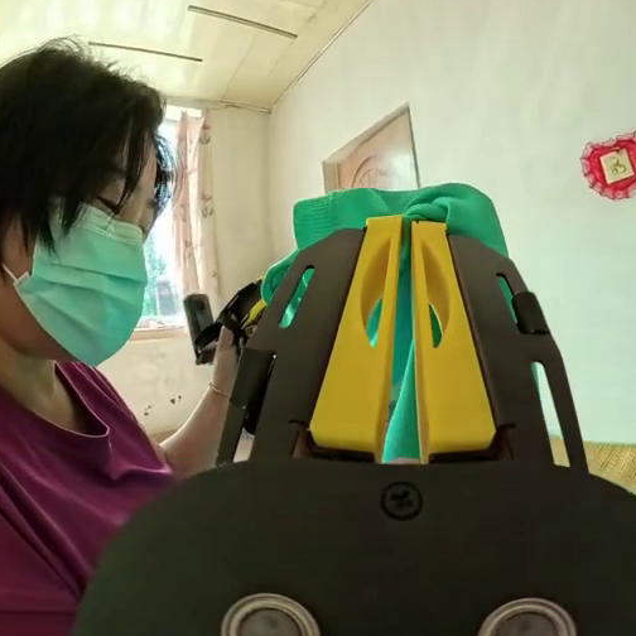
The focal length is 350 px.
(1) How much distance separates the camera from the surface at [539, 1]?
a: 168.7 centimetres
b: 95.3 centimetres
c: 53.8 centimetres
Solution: b
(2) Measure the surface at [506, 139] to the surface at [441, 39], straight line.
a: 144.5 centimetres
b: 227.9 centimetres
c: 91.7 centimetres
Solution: c
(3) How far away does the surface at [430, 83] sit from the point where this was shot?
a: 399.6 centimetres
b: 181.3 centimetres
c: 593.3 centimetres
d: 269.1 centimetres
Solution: b
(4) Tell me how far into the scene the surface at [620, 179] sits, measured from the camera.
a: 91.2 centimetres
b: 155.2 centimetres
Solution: a
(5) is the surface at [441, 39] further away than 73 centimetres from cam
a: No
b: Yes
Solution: b
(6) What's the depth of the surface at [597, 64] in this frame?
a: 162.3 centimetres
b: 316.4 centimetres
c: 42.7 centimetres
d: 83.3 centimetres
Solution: d
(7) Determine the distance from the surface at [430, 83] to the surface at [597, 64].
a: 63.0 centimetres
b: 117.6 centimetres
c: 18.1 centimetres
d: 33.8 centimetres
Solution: b
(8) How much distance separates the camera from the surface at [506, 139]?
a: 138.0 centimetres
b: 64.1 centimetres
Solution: a
